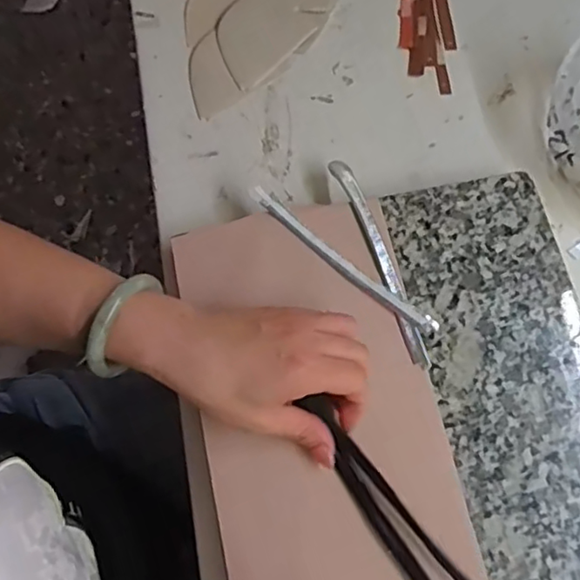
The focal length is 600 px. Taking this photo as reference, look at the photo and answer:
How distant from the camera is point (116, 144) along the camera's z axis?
4.261 ft

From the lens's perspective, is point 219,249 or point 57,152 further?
point 57,152

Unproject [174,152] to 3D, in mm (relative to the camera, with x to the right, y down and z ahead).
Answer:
(-94, -112, 492)

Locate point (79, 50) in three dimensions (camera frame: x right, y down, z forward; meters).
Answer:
(-0.484, -0.553, 1.390)

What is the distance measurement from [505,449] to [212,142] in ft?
1.057

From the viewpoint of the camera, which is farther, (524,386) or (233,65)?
(233,65)

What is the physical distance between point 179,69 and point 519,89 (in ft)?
0.958

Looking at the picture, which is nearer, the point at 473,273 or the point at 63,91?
the point at 473,273

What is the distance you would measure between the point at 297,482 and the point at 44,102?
119.4 cm

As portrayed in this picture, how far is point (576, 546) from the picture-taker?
0.385 meters

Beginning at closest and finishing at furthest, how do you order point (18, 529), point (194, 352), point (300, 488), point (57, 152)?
point (18, 529) < point (194, 352) < point (300, 488) < point (57, 152)

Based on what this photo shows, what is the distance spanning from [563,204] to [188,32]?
348 mm

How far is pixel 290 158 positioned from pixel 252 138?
1.36 inches

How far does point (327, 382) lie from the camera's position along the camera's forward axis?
0.355 m

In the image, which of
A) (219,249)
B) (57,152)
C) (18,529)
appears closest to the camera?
(18,529)

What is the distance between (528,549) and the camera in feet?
1.260

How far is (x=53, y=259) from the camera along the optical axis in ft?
1.233

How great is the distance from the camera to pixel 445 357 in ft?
1.380

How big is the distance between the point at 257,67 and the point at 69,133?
3.045ft

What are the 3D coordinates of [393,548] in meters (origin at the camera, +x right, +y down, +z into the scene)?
(0.064, 0.161, 0.376)

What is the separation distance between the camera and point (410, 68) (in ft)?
1.712

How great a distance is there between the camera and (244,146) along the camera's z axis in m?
0.494

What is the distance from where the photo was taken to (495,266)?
44.3 cm
